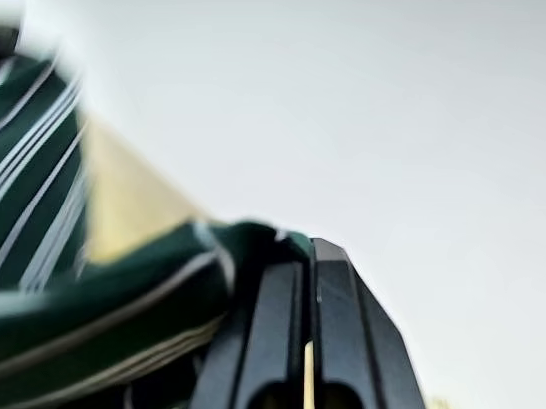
Q1. Which is more close to camera, the spot at pixel (98,190) or the spot at pixel (124,298)? Format: JSON
A1. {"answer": "spot at pixel (124,298)"}

Q2. Checking: how far is the spot at pixel (95,274) from my camera right now? Give it in cm. Format: JSON
A2. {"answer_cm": 10}

Q3. What's the distance from my viewpoint to the spot at pixel (159,330)? Give it in cm. Format: JSON
A3. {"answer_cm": 8}

Q4. If you measured straight from the spot at pixel (159,330) to the spot at pixel (95,274) with a ruler, what would you get? Give it in cm. Format: JSON
A4. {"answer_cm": 3}

Q5. Depth to the spot at pixel (93,291), please. Give it in cm. Format: JSON
A5. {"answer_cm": 8}

Q6. distance from camera to the spot at pixel (118,274)? Give it in cm. Format: JSON
A6. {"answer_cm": 9}

